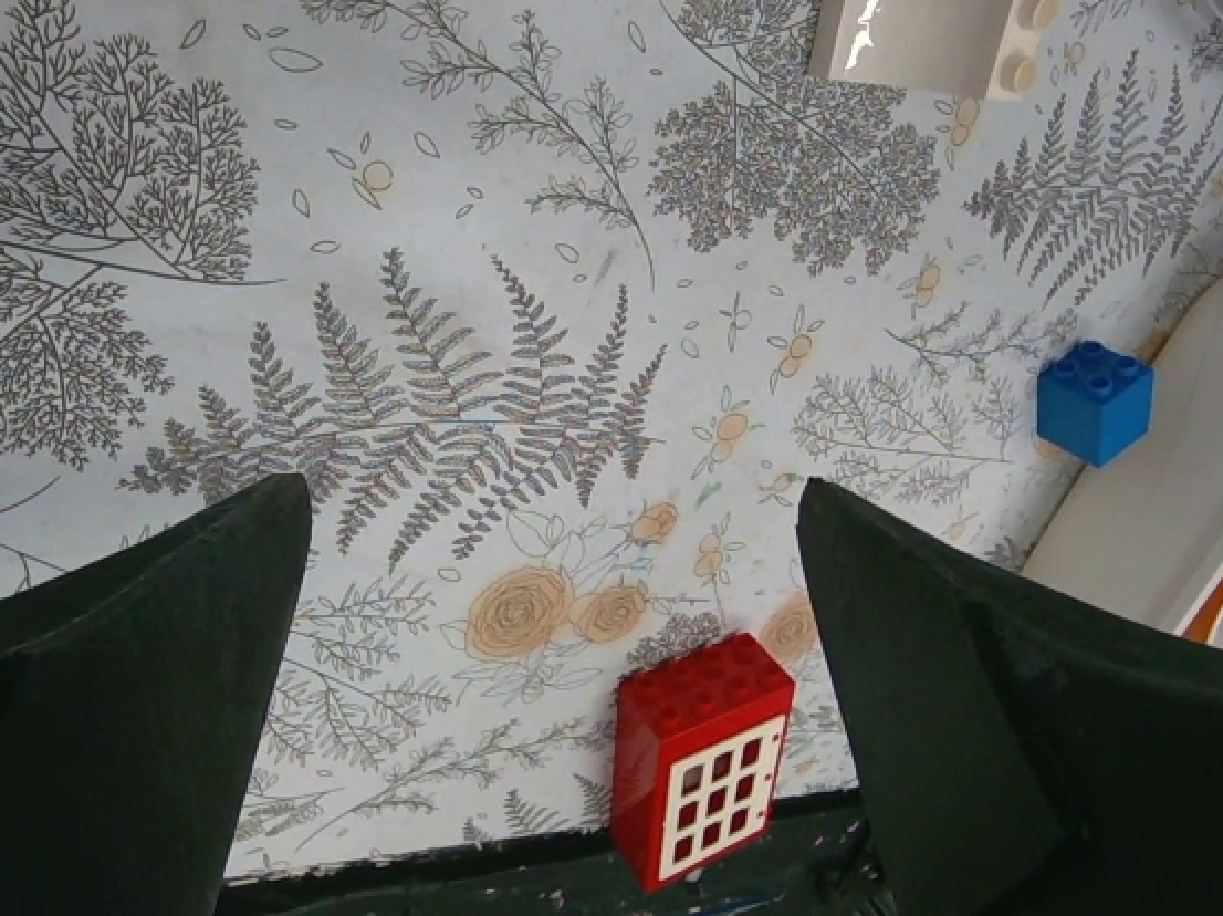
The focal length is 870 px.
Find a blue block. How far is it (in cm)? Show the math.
Location: (1098, 390)
Opposite edges: (1040, 374), (1149, 429)
Apparent size = √((1149 − 1040)² + (429 − 374)²) = 122 px
True size ≈ 5.3 cm
Distance = focal length × true size ÷ apparent size = 870 × 5.3 ÷ 122 = 37.8 cm
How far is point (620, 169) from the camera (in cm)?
23.9
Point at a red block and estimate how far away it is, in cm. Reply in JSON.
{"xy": [704, 717], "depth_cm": 32.7}
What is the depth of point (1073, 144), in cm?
32.4
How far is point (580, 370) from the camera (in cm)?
26.5
